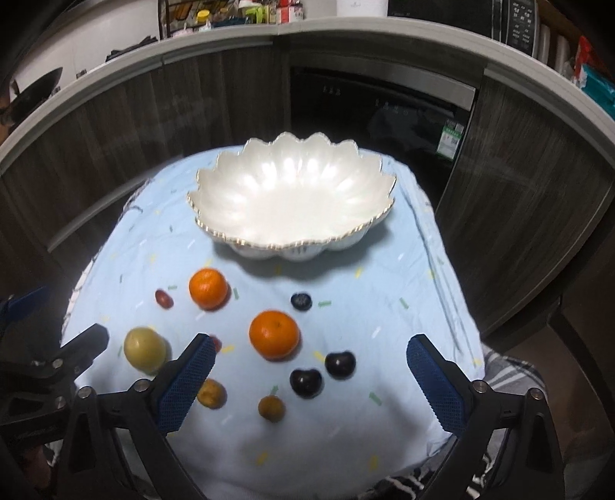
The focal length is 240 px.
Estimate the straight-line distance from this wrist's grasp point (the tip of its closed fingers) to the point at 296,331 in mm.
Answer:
85

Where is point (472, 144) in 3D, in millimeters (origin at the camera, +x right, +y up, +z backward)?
(321, 241, -345)

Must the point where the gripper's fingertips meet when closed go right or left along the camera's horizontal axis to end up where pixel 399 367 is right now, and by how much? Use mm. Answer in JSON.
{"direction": "right", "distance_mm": 86}

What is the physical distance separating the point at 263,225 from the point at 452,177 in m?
0.413

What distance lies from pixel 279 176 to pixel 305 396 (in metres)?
0.349

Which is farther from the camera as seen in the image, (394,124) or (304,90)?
(304,90)

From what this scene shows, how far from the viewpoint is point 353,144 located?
1.178ft

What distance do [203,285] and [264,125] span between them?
2.397 ft

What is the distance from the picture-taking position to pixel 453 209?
0.467 meters

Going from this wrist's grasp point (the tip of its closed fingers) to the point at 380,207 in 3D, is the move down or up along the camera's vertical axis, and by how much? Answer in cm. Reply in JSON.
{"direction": "up", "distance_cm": 10.9}

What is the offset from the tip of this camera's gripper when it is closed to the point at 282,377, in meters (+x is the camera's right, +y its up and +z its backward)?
(-0.028, -0.068, -0.074)

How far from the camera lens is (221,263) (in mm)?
287

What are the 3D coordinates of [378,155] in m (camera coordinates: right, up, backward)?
(0.105, 0.170, -0.330)

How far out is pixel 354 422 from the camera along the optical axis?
17.4cm

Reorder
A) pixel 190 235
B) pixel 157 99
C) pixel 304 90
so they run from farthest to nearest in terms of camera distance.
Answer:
1. pixel 304 90
2. pixel 157 99
3. pixel 190 235

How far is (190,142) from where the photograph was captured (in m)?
0.606

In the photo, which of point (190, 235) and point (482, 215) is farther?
point (482, 215)

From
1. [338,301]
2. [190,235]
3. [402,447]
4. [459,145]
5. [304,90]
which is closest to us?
[402,447]

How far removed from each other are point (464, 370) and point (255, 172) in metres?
0.425

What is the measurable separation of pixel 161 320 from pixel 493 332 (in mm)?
766

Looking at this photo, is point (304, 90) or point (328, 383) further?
point (304, 90)

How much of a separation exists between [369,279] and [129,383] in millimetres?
307

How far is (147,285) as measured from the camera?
0.864 feet

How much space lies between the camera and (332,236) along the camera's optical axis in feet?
1.006

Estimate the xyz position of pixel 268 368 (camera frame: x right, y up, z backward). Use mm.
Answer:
(-41, -98, -208)

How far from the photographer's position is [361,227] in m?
0.228

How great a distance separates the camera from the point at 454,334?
217 mm
